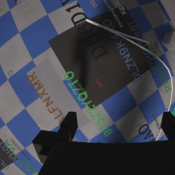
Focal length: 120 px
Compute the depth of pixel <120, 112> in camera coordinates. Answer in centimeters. approximately 18.6 centimeters
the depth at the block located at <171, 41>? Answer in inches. approximately 6.3 inches
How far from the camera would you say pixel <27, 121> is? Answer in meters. approximately 0.168 meters
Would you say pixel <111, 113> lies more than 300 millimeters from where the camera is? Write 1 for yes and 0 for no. 0
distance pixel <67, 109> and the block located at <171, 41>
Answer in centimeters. approximately 19.6 centimeters
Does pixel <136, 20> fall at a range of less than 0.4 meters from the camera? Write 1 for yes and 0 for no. 1
